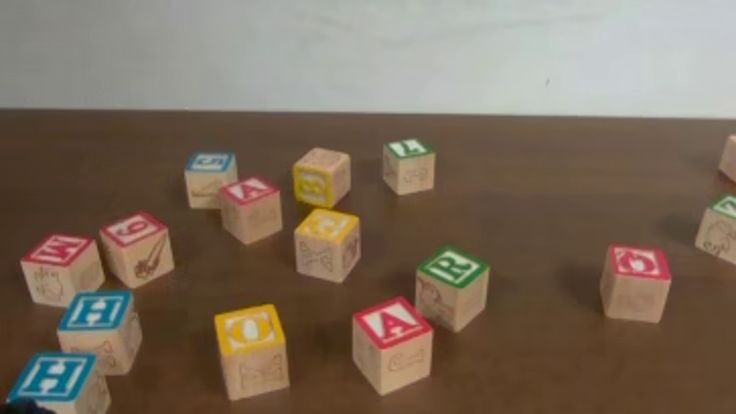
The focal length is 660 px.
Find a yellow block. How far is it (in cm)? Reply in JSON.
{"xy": [250, 331], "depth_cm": 31.7}
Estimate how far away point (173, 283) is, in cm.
39.6
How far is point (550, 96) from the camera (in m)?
0.617
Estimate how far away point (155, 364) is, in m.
0.339
